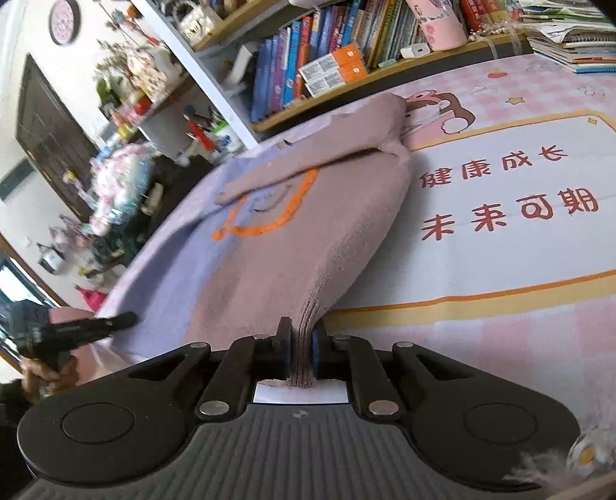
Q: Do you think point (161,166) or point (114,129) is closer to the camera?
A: The closer one is point (161,166).
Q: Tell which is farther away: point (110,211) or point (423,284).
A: It's point (110,211).
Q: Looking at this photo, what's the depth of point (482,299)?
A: Approximately 127 mm.
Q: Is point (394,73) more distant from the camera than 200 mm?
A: Yes
